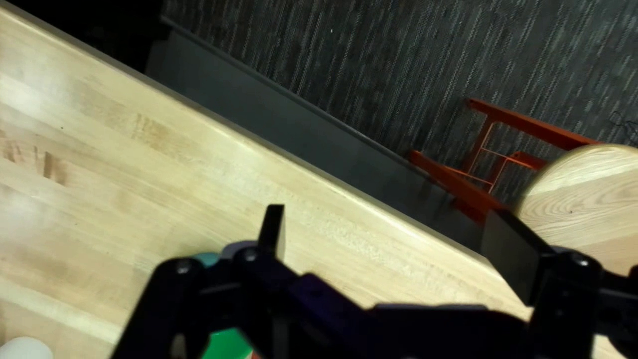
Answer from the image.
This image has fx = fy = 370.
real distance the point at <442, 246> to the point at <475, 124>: 1102 mm
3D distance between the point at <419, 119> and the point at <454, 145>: 174 mm
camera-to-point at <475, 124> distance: 1364 mm
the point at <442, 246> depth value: 395 mm
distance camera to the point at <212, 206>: 377 mm
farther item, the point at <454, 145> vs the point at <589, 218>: the point at <454, 145>
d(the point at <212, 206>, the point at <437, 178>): 904 mm
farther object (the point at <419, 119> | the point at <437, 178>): the point at <419, 119>
